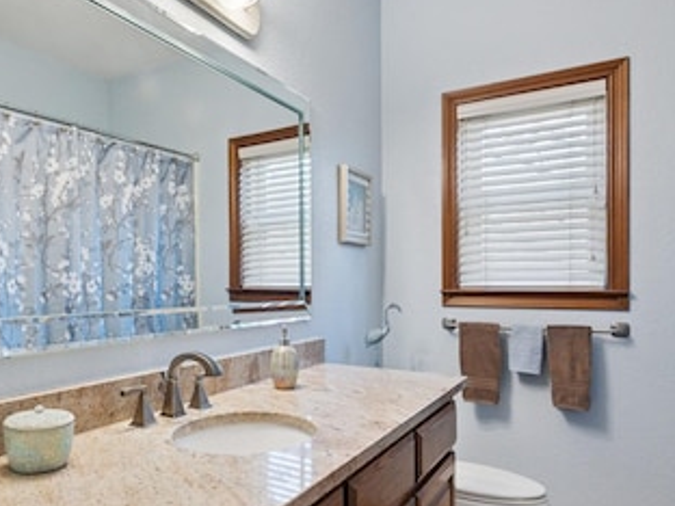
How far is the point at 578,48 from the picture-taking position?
2.63 meters

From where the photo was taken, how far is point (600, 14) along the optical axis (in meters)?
2.61

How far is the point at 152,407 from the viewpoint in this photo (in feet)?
4.01

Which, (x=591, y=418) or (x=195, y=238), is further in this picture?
(x=591, y=418)

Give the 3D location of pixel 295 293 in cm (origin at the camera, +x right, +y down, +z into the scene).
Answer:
(-16, 14, 202)

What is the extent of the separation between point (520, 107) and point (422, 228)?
62 cm

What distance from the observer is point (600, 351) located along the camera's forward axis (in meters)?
2.54

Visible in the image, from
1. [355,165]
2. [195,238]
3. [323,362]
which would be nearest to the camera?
[195,238]

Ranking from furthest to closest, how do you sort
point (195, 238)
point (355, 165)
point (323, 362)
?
point (355, 165), point (323, 362), point (195, 238)

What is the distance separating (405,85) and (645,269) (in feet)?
4.11

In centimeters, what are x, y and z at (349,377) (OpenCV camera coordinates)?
(2, 40, 185)

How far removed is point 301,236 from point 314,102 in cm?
53

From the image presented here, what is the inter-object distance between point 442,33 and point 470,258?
1.02 meters

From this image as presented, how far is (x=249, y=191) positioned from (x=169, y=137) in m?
0.40

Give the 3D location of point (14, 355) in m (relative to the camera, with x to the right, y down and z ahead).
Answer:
(-0.59, 0.19, 0.95)

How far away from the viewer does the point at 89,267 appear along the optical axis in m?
1.19

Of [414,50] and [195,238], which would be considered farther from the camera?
[414,50]

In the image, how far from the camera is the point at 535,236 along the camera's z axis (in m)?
2.65

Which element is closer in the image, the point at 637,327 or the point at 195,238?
the point at 195,238

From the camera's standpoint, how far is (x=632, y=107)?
2545mm

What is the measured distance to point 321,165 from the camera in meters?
2.24

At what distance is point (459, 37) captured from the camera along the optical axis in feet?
9.22

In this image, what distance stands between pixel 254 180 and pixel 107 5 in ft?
2.44
